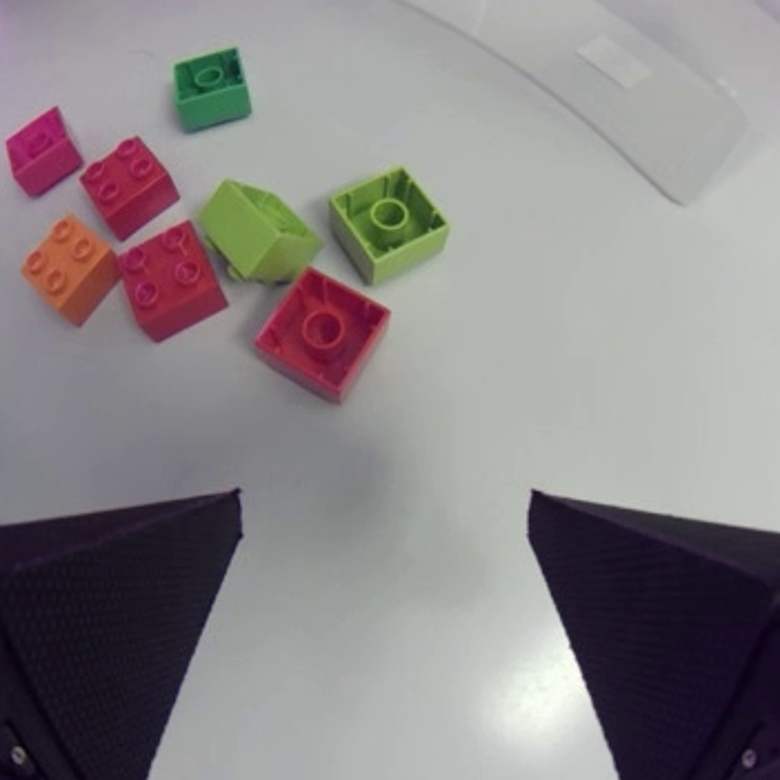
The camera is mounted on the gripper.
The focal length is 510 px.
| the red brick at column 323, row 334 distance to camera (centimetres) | 16.7 |
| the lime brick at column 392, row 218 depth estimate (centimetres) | 17.9 |
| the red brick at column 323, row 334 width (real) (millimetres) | 33 |
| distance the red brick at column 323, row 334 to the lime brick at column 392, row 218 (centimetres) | 5.1 |
